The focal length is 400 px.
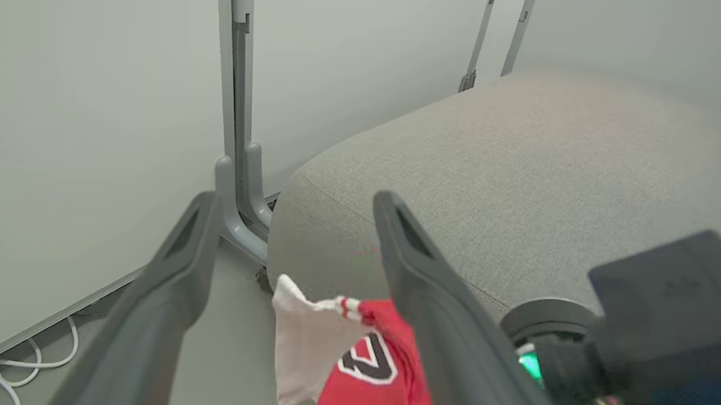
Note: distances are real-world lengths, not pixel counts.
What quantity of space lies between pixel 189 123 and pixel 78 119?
0.180m

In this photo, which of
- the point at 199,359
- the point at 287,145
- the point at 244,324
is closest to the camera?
the point at 199,359

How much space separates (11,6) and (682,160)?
3.149 feet

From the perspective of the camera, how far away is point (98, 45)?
0.471m

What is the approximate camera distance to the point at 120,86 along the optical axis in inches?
20.43

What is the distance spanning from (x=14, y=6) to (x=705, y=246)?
587 mm

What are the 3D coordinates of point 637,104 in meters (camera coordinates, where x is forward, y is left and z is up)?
(0.894, -0.584, 0.209)

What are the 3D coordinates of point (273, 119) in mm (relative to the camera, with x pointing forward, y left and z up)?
(821, 185, 176)

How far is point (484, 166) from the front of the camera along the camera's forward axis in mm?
575

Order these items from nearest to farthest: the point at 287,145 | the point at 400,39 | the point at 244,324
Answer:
the point at 244,324
the point at 287,145
the point at 400,39

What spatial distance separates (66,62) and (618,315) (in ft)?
1.950

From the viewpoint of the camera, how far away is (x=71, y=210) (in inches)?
21.33

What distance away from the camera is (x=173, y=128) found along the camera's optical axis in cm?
62.5

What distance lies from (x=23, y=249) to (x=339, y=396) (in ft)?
1.936

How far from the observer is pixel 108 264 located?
0.638 m

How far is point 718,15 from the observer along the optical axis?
104.5 cm

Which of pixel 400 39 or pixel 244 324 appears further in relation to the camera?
pixel 400 39

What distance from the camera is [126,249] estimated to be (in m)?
0.655

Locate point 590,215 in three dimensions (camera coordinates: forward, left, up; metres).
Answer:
(0.506, -0.270, -0.015)

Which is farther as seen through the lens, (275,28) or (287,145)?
(287,145)

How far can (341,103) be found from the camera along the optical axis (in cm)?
99.2

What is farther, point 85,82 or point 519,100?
point 519,100

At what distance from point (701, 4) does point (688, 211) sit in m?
0.859
